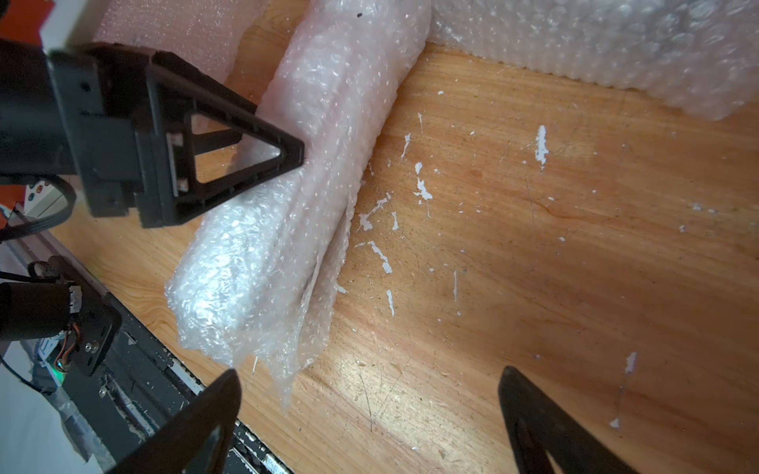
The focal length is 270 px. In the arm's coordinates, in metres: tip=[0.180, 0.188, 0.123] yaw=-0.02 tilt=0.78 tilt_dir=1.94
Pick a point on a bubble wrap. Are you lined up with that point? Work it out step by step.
Bubble wrap: pixel (673, 48)
Spot straight below the gripper: (425, 342)
Error right in the picture ≈ 0.135 m
Error up in the picture ≈ 0.139 m
Picture right, in the arm's axes = (cos(yaw), sin(yaw)) = (cos(-0.02), sin(-0.02)) = (1.000, -0.020)
Picture up, in the arm's axes = (-sin(yaw), cos(yaw)) = (0.020, 1.000)
Move = error right * picture right + error up * picture up = 0.135 * (1.000, -0.020) + 0.139 * (0.020, 1.000) = (0.138, 0.136) m
New position = tip + move = (0.180, 0.188) + (0.138, 0.136) = (0.318, 0.324) m
Distance to move = sqrt(0.138^2 + 0.136^2) = 0.194 m
Lined up (within 0.02 m)? 0.194 >= 0.02, so no
